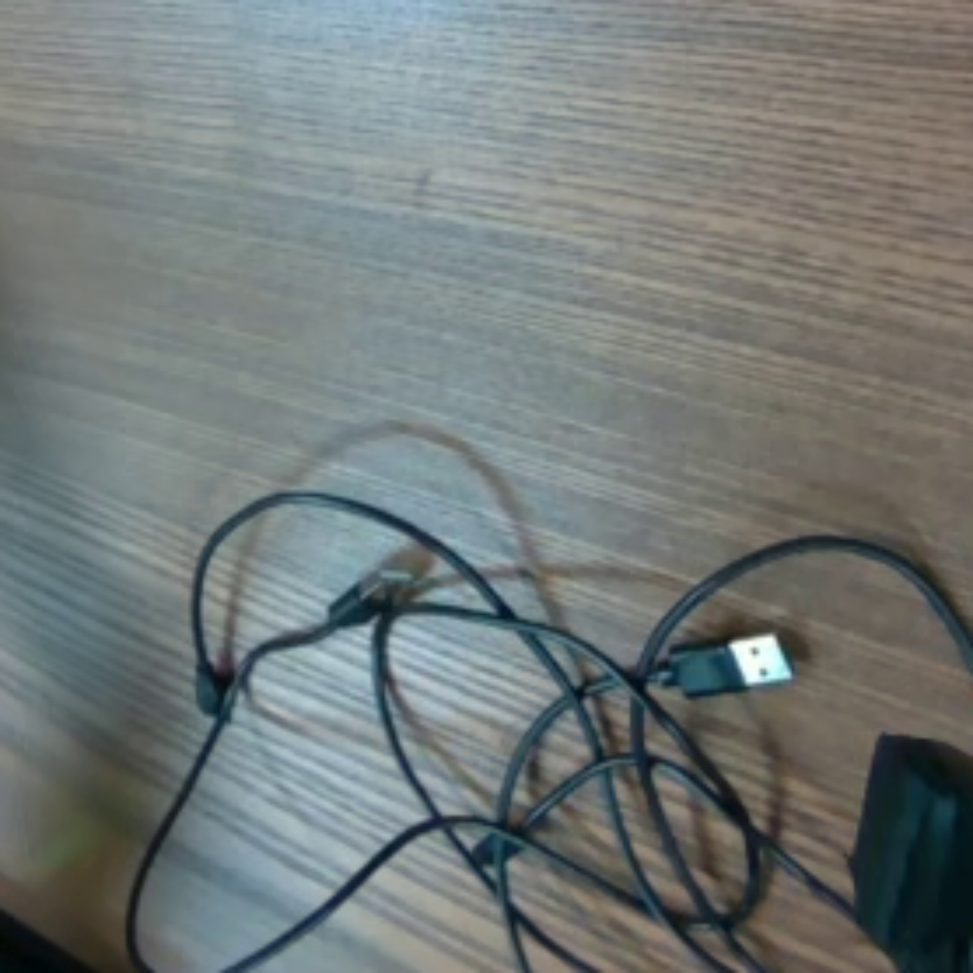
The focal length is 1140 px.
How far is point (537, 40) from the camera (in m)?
0.279
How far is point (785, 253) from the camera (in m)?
0.262
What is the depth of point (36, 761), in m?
0.469
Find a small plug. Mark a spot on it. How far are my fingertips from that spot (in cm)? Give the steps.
Where the fingertips would meet: at (335, 793), depth ≈ 9.5 cm
Small plug: at (705, 670), depth ≈ 29.4 cm
Forward = object depth - fingertip depth = 29.4 - 9.5 = 19.9 cm
Right of the fingertips ≈ 9.6 cm
Down from the fingertips ≈ 4.2 cm
Distance = √(forward² + right² + down²) = √(19.9² + 9.6² + 4.2²) = 22.5 cm
